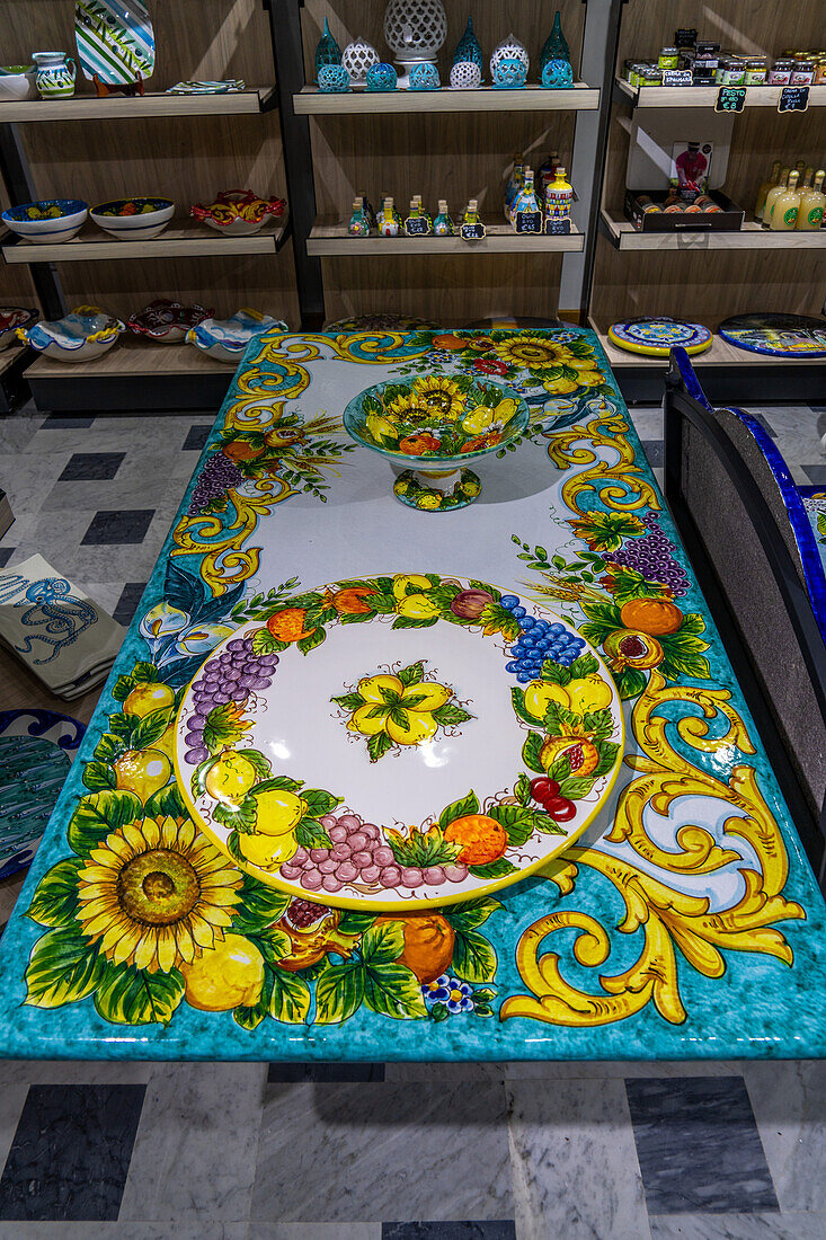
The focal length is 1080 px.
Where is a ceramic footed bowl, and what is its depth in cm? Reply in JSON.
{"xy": [435, 432], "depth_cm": 222.5}
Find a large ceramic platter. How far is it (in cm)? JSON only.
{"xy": [398, 741], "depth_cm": 151.7}
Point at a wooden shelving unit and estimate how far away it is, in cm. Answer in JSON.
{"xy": [444, 102], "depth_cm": 357.6}
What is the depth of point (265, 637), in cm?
169.7
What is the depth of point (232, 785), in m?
1.466
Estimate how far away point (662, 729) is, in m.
1.614
